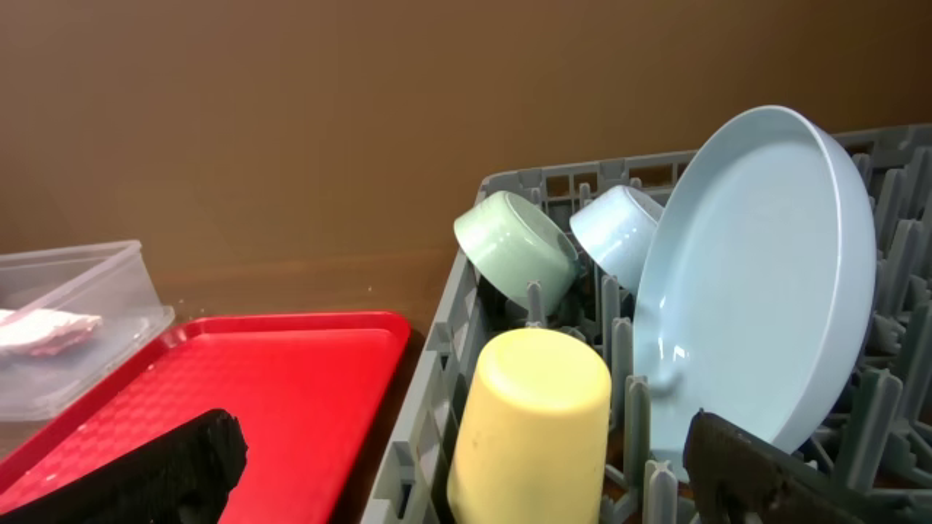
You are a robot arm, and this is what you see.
Work out how far left or right the cup at x=532, y=424 is from the claw. [centimeters] Answer in JSON. Positive means right. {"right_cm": 2.6}
The cup at x=532, y=424 — how far ahead of the fingertips along the approach axis, in centimeters? Answer in JSON. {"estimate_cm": 6.4}
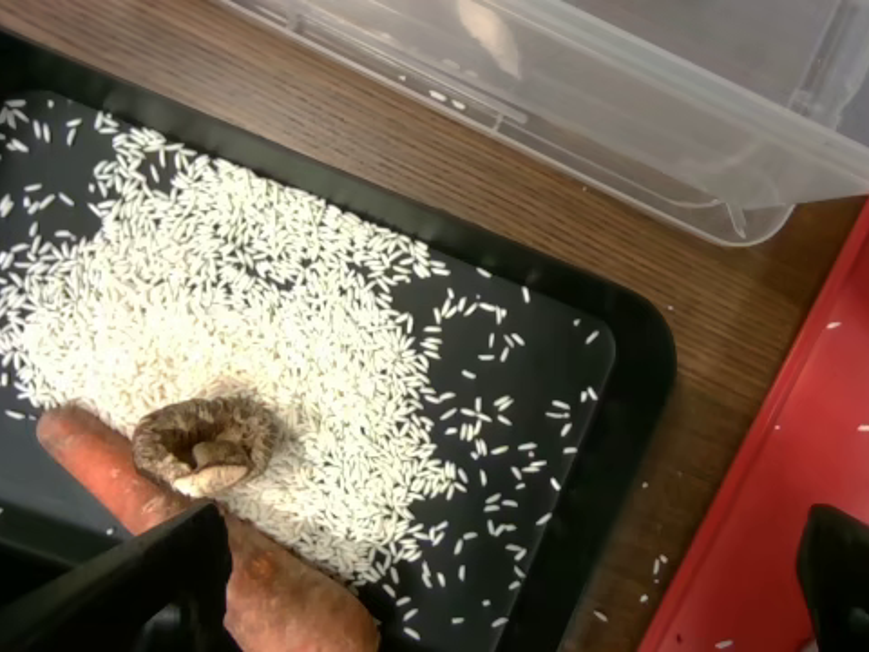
Work out how far left or right the black tray at x=636, y=363 is from the claw. [centimeters] Answer in JSON. Positive means right. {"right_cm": 4.7}
The black tray at x=636, y=363 — how far ahead of the fingertips along the approach axis, in centimeters? Answer in JSON. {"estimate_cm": 13.4}
